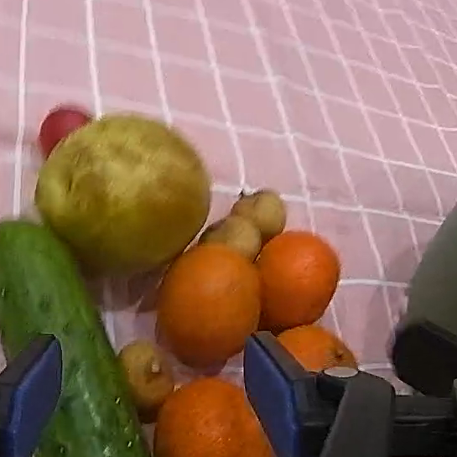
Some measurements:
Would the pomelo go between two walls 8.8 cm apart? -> Yes.
